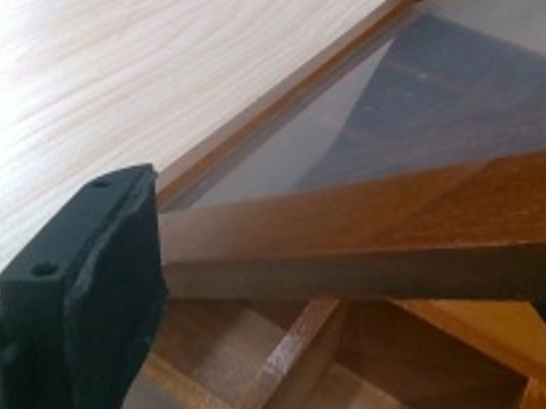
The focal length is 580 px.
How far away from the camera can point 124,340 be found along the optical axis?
85 mm

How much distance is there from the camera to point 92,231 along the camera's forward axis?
0.078m

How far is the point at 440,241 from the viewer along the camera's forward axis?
0.270 ft

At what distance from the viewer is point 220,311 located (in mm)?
234

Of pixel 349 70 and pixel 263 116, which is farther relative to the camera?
pixel 349 70

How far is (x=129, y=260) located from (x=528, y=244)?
54 millimetres

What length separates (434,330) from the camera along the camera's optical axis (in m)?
0.181

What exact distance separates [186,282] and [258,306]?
3.51 inches

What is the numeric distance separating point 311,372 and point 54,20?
1.024 feet

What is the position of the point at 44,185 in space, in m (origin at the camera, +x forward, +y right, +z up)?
(0.279, -0.109, 0.009)

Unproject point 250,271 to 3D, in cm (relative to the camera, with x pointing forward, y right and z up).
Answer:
(12.3, -0.5, -1.4)

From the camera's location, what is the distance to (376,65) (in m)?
0.275

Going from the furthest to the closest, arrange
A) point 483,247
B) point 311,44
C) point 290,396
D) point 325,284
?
1. point 311,44
2. point 290,396
3. point 325,284
4. point 483,247

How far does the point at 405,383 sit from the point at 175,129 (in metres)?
0.183

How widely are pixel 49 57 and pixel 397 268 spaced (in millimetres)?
326

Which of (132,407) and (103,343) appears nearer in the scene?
(103,343)

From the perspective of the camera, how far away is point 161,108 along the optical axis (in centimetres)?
33.0

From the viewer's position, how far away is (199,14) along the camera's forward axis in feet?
1.353

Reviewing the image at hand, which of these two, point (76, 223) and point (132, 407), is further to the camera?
point (132, 407)

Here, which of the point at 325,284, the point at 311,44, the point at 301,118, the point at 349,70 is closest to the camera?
the point at 325,284

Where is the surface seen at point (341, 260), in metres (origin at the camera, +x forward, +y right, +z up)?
(0.097, 0.011, -0.009)

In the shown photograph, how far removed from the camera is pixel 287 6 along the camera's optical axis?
43.4 cm

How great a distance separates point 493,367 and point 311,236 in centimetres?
9.6
